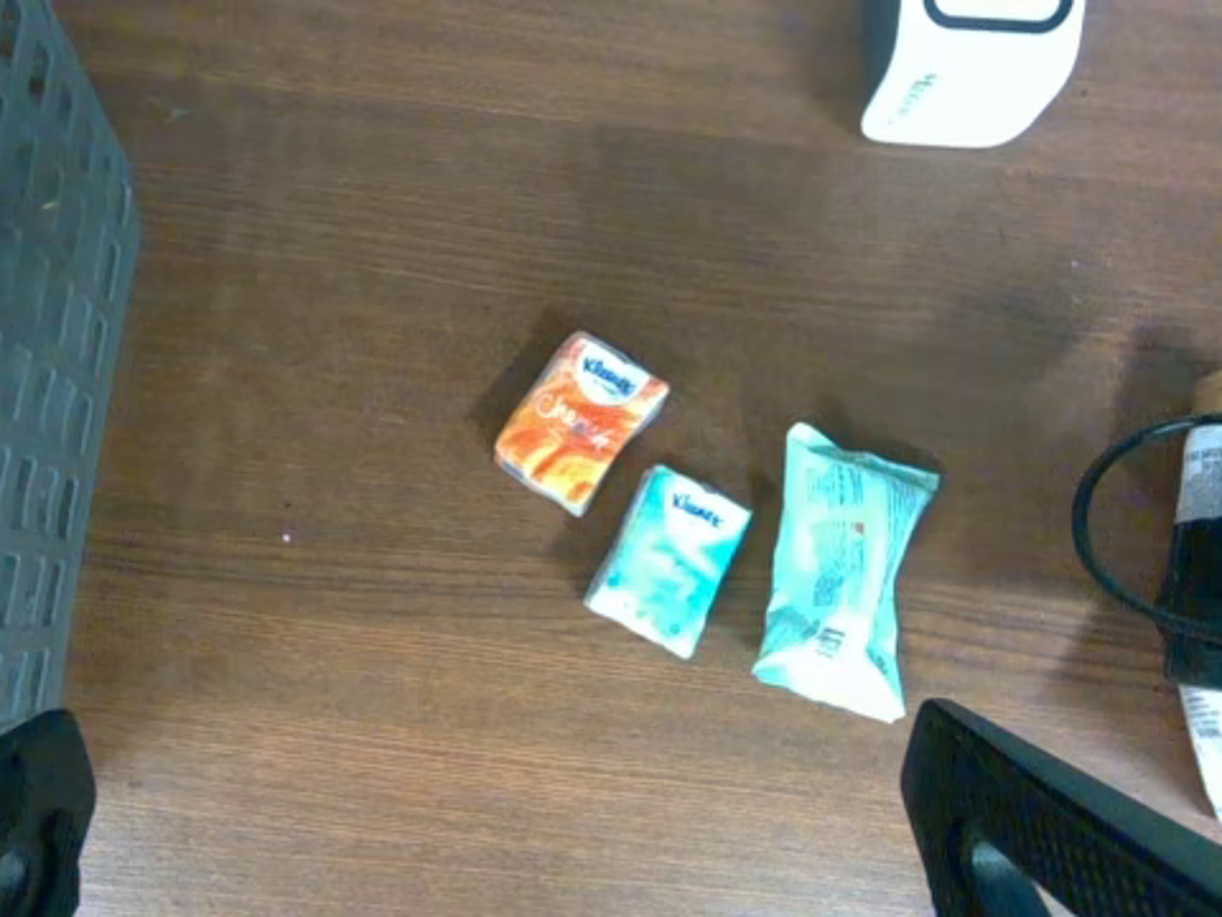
**Measure the width of the small orange box from the image. (in cm) Spell it out.**
five centimetres

